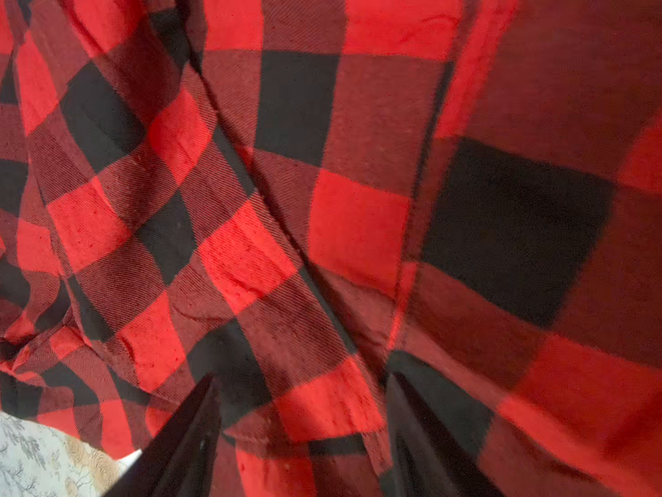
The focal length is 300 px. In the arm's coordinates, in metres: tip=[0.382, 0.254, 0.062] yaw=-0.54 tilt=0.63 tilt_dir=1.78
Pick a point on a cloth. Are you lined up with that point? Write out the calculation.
Cloth: at (296, 190)
Where the gripper would land, going straight down: (333, 352)
Gap right in the picture ≈ -0.015 m
Gap up in the picture ≈ 0.061 m
Picture right, in the arm's axes = (cos(yaw), sin(yaw)) = (cos(-0.54), sin(-0.54)) = (0.858, -0.514)
Picture up, in the arm's axes = (-sin(yaw), cos(yaw)) = (0.514, 0.858)
Move = gap right · picture right + gap up · picture up = -0.015 · (0.858, -0.514) + 0.061 · (0.514, 0.858) = (0.018, 0.060) m
New position = tip + move = (0.382, 0.254) + (0.018, 0.060) = (0.400, 0.314) m
Distance to move = √(0.018² + 0.060²) = 0.063 m
Lined up (within 0.02 m)? 0.063 ≥ 0.02, so no
